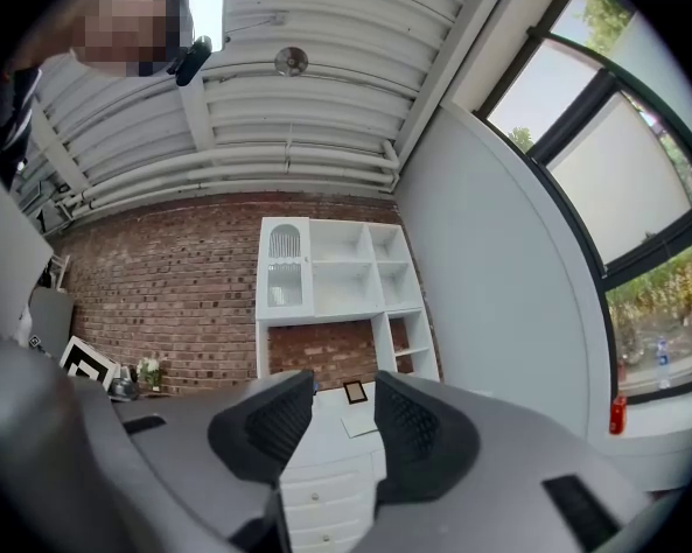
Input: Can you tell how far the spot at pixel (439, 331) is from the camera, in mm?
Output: Around 1284 millimetres.
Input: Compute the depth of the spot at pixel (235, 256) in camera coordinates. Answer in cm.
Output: It's about 120.9 centimetres away.
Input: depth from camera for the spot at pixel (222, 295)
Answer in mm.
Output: 1071 millimetres.
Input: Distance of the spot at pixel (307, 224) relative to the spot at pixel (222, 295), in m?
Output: Straight line: 0.777 metres.
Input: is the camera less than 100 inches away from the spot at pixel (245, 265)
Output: Yes.
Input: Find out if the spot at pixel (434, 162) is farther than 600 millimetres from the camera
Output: Yes.
